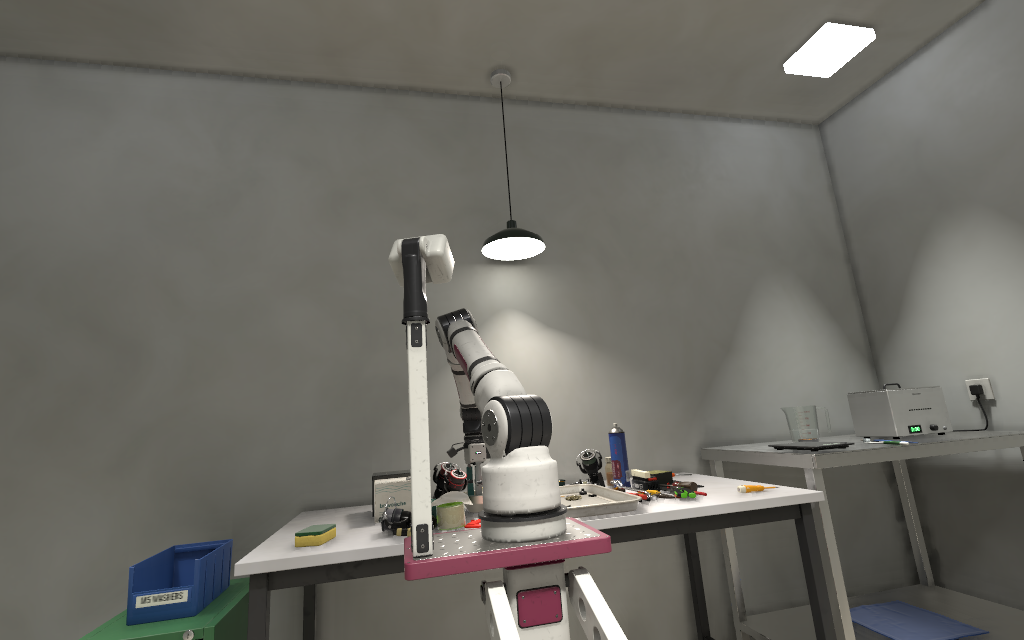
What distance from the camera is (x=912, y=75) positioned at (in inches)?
85.09

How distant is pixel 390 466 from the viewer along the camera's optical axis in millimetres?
1784

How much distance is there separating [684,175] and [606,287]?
75.2cm

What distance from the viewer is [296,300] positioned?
6.053 feet

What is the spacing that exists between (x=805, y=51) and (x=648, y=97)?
654 millimetres

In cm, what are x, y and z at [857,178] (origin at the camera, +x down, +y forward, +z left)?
(-71.6, 243.0, -174.9)

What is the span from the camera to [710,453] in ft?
6.52

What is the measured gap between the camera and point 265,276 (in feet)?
6.04

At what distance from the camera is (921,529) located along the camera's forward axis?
2.12m

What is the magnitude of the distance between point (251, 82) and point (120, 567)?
185.2cm

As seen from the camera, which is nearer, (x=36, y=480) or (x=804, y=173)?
(x=36, y=480)

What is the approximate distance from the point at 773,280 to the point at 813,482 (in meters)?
1.15

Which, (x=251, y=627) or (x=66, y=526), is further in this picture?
(x=66, y=526)

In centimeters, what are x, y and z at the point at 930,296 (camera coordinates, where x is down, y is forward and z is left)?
(-10.3, 210.8, -183.7)

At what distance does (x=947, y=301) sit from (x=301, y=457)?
8.829ft

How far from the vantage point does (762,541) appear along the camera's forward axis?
2.03m

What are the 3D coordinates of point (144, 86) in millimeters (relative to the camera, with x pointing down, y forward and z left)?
(-926, 1904, 1458)

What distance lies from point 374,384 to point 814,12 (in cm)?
225.0

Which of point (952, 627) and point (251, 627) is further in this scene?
point (952, 627)

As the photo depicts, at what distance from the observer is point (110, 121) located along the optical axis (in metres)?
1.85

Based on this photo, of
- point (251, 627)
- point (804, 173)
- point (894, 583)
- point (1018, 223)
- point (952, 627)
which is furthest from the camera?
point (804, 173)

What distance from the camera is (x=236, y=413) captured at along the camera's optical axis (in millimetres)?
1713

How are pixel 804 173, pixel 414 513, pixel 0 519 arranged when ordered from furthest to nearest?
pixel 804 173 → pixel 0 519 → pixel 414 513
